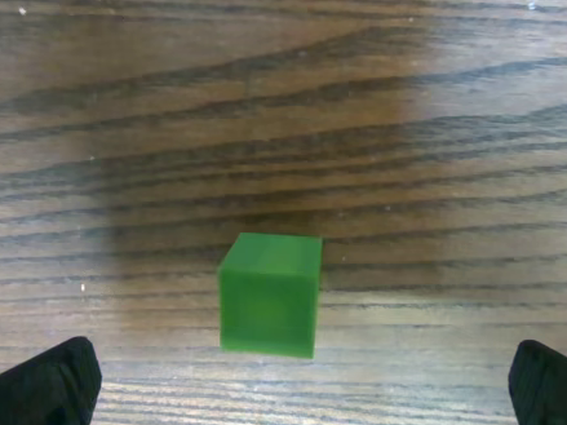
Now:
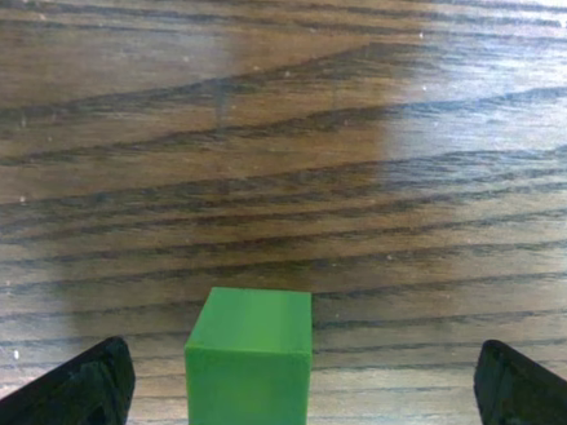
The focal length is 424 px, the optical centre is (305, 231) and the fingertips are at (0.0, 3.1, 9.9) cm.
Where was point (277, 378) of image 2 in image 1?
[291, 295]
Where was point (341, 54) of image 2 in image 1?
[345, 37]
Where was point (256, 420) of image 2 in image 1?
[274, 331]
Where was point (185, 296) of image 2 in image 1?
[217, 240]
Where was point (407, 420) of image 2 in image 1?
[405, 354]
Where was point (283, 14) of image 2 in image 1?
[299, 4]
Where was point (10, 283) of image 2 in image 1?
[81, 227]
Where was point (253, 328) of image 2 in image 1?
[272, 258]
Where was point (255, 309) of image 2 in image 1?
[273, 247]
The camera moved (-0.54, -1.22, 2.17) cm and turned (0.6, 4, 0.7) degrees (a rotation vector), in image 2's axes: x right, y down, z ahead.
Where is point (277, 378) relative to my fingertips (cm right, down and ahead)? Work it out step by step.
Same point in image 1: (291, 295)
Lens distortion: small
Without the rotation = (291, 295) rotated by (-0.6, -4, -0.7) degrees = (262, 300)
Disparity in y = 300 - 378 = -78 px
Pixels from centre = 300 - 231 = 69 px
Depth = (focal length * move down - pixels from centre * move ahead) / disparity = (424 * (-1.22) - 69 * 2.17) / (-78) = (-517.28 - 149.73) / (-78) = -667.01 / (-78) = 8.6 cm
Right of the camera = (x - centre x) * depth / focal length = (277 - 305) * 8.6 / 424 = -0.6 cm
Down from the camera = (y - centre y) * depth / focal length = (378 - 231) * 8.6 / 424 = 3.0 cm
Offset = (right, down, depth) - fingertips = (-0.6, 3.0, 8.6) - (0.0, 3.1, 9.9) = (-0.6, -0.1, -1.3) cm
Between the fingers? yes
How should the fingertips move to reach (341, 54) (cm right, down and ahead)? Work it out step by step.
Same point in image 1: (345, 37)
Lens distortion: small
Without the rotation = (345, 37) rotated by (-0.6, -4, -0.7) degrees = (313, 43)
Disparity in x = 313 - 341 = -28 px
Pixels from centre = 313 - 305 = 8 px
Depth = (focal length * move right - pixels from centre * move ahead) / disparity = (424 * (-0.54) - 8 * 2.17) / (-28) = (-228.96 - 17.36) / (-28) = -246.32 / (-28) = 8.8 cm
Right of the camera = (x - centre x) * depth / focal length = (341 - 305) * 8.8 / 424 = 0.7 cm
Down from the camera = (y - centre y) * depth / focal length = (54 - 231) * 8.8 / 424 = -3.7 cm
Offset = (right, down, depth) - fingertips = (0.7, -3.7, 8.8) - (0.0, 3.1, 9.9) = (0.7, -6.8, -1.1) cm
Between the fingers? no
